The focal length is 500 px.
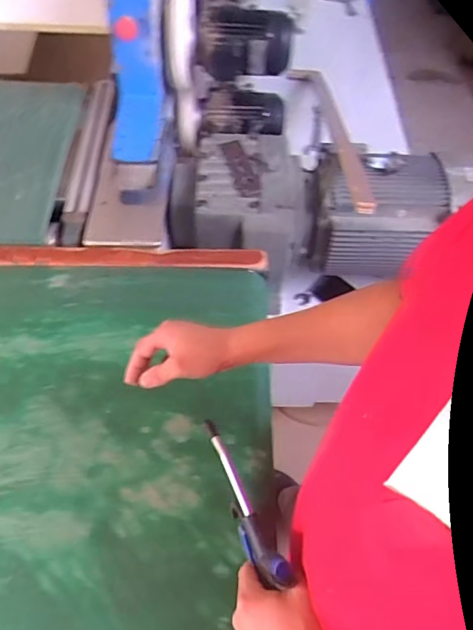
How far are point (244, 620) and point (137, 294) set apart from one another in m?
0.51

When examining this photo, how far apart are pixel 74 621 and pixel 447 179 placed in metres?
0.98

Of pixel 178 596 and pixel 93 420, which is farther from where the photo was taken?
pixel 93 420

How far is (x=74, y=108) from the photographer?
3.621 feet

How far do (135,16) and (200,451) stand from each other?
0.76 m

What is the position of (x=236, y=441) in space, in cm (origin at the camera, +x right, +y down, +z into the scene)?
(0.0, 17.5, 69.5)

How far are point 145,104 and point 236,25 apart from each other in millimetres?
238

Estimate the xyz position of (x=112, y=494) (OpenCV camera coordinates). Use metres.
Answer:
(-0.159, 0.231, 0.643)

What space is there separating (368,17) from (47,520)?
2171 millimetres

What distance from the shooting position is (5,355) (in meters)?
0.76

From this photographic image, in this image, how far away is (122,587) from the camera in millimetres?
591

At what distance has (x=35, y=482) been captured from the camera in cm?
65.0

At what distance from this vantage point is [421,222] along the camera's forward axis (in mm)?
1021

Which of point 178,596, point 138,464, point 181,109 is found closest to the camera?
point 178,596

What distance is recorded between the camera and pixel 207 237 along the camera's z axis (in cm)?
102.5

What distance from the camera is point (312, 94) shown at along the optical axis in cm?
168.2

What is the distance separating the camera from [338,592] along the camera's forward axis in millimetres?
399

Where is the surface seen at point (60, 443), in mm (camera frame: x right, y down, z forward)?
(-239, 175, 680)

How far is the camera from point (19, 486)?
2.128ft

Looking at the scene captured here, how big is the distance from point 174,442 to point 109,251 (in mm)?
371

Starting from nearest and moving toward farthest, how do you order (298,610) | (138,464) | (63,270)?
(298,610) < (138,464) < (63,270)

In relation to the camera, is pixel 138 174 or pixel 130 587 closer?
pixel 130 587

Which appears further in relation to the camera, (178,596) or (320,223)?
(320,223)
